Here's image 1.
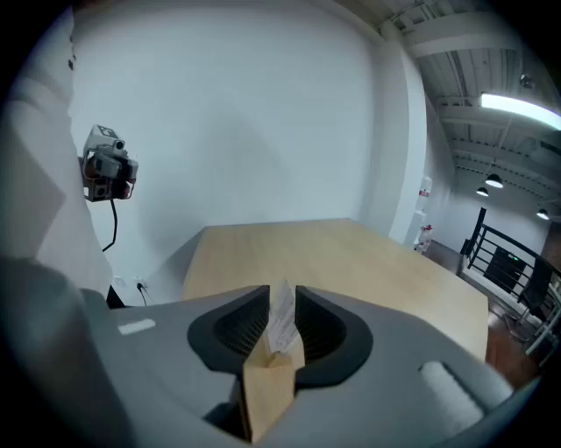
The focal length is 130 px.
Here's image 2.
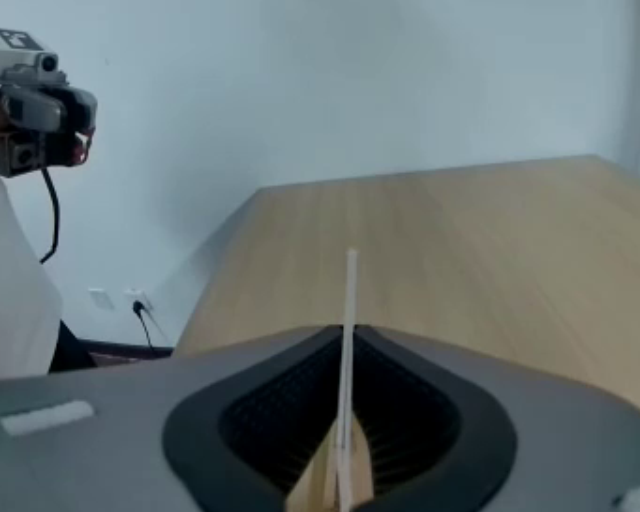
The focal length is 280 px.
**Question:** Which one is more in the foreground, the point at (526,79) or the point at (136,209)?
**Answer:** the point at (526,79)

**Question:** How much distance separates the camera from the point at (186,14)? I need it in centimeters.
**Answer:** around 46 cm

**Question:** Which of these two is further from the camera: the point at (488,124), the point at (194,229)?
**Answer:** the point at (194,229)

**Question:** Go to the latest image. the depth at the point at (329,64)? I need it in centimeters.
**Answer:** around 52 cm

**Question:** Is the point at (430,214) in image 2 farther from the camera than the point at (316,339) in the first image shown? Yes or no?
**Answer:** yes

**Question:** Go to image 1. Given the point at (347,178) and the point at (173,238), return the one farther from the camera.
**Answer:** the point at (347,178)

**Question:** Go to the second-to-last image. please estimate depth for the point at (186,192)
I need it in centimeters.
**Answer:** around 56 cm

